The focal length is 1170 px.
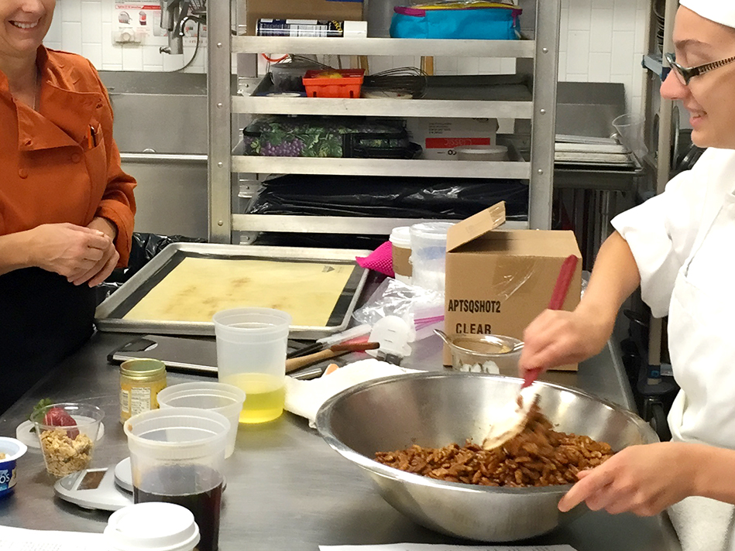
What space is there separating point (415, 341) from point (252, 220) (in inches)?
46.8

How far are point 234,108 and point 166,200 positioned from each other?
162 cm

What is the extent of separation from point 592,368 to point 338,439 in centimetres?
83

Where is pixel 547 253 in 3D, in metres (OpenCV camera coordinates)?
(0.33, -0.04, 2.18)

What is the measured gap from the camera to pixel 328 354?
2.14m

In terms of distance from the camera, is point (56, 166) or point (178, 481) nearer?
point (178, 481)

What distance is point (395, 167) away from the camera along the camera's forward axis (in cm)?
334

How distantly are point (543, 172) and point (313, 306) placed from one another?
3.58ft

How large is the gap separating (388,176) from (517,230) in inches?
44.2

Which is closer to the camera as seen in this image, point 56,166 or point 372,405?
point 372,405

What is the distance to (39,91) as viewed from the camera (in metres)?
2.39

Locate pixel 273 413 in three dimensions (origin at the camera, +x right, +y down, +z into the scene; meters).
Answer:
(-0.16, 0.23, 1.93)

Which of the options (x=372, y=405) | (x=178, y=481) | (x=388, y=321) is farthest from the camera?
(x=388, y=321)

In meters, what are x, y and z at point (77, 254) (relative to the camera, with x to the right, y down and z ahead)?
(-0.55, -0.04, 2.19)

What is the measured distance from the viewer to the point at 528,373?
171cm

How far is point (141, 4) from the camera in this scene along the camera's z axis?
17.2 ft

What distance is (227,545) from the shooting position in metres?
1.50

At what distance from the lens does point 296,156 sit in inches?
138

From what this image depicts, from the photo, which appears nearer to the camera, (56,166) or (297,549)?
(297,549)

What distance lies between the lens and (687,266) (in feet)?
5.77

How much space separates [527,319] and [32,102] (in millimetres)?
1096

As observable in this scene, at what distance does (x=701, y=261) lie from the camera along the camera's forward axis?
5.65ft

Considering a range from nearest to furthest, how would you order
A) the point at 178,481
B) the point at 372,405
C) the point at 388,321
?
the point at 178,481, the point at 372,405, the point at 388,321
